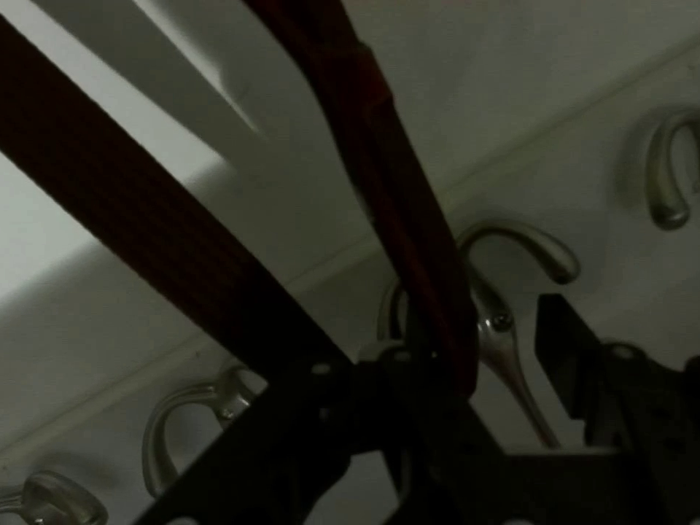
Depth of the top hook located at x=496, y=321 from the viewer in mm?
181 millimeters.

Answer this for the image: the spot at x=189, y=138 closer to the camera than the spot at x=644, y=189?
Nope.

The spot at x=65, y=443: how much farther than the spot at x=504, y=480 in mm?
135 millimeters.

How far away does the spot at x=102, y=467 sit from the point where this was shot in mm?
214 millimeters.

